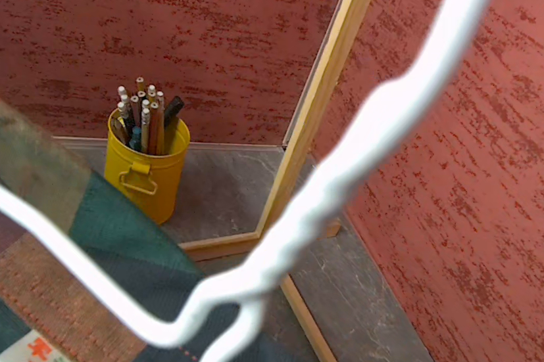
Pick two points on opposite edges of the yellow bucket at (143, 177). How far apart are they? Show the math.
True size ≈ 8.3 cm
Opposite edges: (107, 157), (180, 174)
Apparent size = √((180 − 107)² + (174 − 157)²) = 75 px
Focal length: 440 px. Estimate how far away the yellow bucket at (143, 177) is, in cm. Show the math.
Depth = focal length × true size / apparent size = 440 × 8.3 / 75 = 48.7 cm
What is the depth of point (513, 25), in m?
0.50
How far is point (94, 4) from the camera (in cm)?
57.5
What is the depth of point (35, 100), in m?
0.63
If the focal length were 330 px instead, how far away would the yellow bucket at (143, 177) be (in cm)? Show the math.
Depth = focal length × true size / apparent size = 330 × 8.3 / 75 = 36.5 cm
